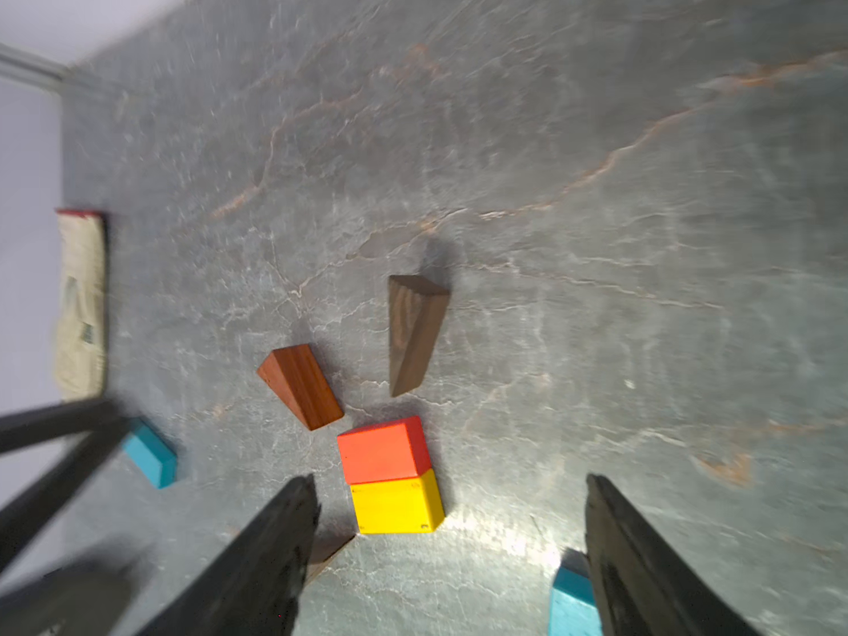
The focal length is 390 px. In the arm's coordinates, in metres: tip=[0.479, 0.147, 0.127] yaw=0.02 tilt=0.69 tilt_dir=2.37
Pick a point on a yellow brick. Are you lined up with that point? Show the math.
Yellow brick: at (397, 506)
Where the gripper would land if lowered vertically: (555, 398)
Gap right in the image ≈ -0.087 m
Gap up in the image ≈ -0.067 m
Image right, in the arm's axes = (cos(yaw), sin(yaw)) = (cos(0.02), sin(0.02)) = (1.000, 0.020)
Image up, in the arm's axes = (-sin(yaw), cos(yaw)) = (-0.020, 1.000)
Move = gap right × image right + gap up × image up = -0.087 × (1.000, 0.020) + (-0.067) × (-0.020, 1.000) = (-0.086, -0.069) m
Target = tip + move = (0.479, 0.147) + (-0.086, -0.069) = (0.393, 0.078) m
Distance to move = √((-0.086)² + (-0.069)²) = 0.110 m
Lined up (within 0.02 m)? 0.110 ≥ 0.02, so no
